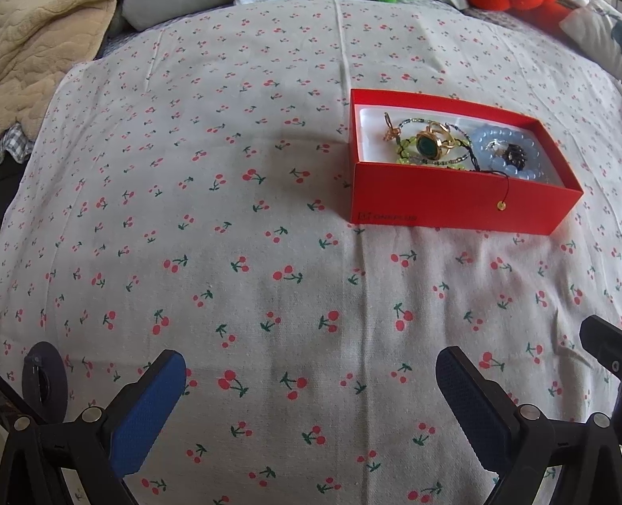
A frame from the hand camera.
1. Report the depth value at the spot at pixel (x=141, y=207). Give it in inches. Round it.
Somewhere near 9 inches.
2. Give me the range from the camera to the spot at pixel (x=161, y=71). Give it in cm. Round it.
Roughly 36 centimeters.
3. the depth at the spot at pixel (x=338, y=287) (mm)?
It's 182 millimeters away.
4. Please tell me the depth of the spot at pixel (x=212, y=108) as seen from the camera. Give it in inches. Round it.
Roughly 11 inches.
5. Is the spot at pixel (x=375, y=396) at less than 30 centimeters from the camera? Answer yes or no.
Yes.
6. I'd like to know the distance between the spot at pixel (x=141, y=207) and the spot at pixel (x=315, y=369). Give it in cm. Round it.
About 19 centimeters.
